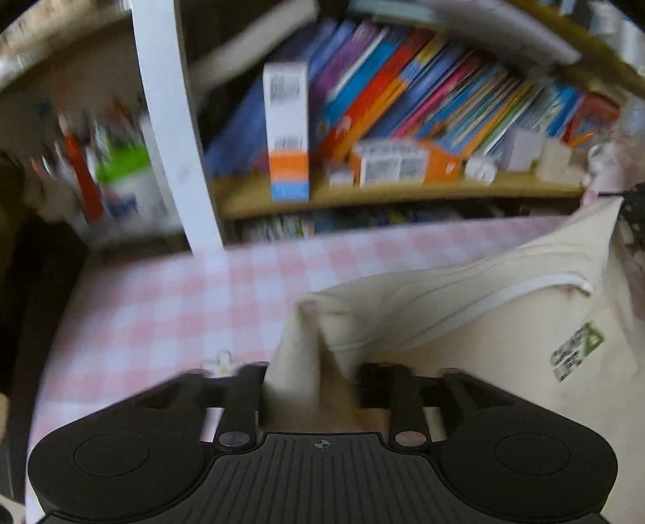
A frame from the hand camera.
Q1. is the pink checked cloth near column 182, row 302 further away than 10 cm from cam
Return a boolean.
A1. True

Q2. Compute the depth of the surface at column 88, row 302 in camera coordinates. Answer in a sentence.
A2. It's about 27.8 cm away.

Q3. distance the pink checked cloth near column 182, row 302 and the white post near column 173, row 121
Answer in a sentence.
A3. That's roughly 17.3 cm.

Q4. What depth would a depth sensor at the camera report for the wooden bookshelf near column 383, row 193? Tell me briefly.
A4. Roughly 34.2 cm from the viewpoint.

